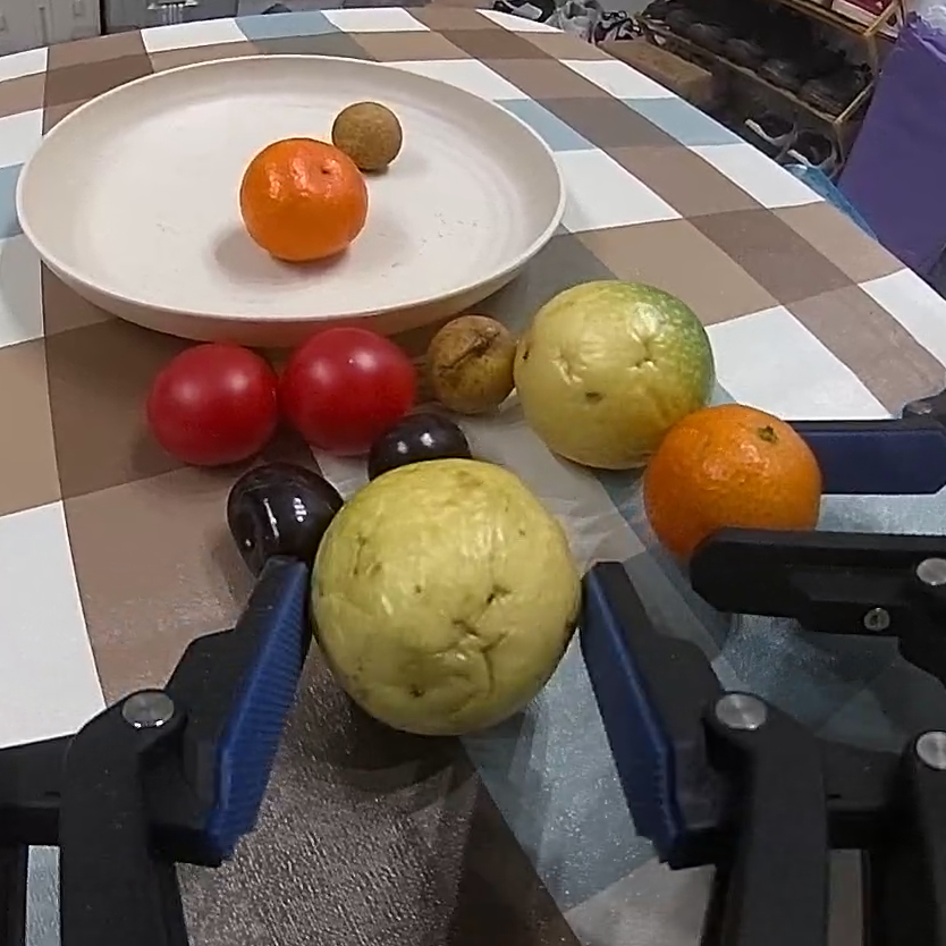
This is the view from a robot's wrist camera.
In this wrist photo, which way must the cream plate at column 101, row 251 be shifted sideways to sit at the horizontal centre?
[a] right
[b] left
a
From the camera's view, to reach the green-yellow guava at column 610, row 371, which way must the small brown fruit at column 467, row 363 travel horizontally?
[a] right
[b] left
a
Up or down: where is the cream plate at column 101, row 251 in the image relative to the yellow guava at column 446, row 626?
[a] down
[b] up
b
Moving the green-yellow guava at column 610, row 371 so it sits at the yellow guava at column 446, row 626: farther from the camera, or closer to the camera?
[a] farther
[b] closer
b
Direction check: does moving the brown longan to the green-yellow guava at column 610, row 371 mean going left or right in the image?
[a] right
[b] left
a
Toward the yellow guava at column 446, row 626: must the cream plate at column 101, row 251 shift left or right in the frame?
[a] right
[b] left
a
